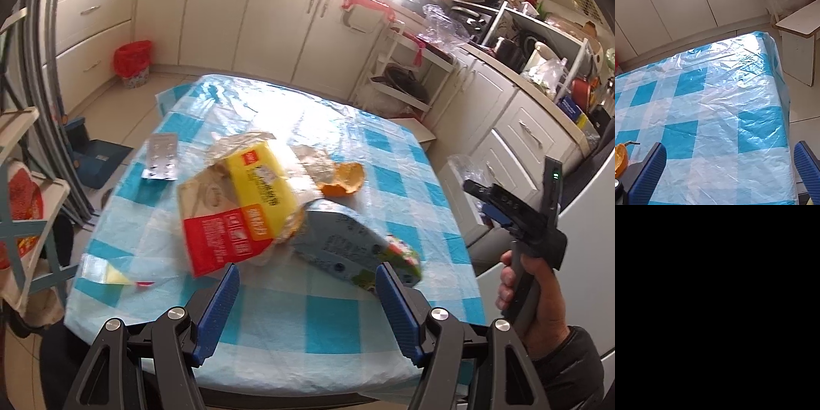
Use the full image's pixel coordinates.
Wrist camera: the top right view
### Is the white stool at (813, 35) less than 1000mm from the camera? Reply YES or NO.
YES.

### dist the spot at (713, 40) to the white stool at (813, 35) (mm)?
835

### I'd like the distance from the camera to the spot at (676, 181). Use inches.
7.9

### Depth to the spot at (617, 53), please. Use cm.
145.6

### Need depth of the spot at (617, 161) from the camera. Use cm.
22.8

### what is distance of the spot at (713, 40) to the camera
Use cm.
129.8

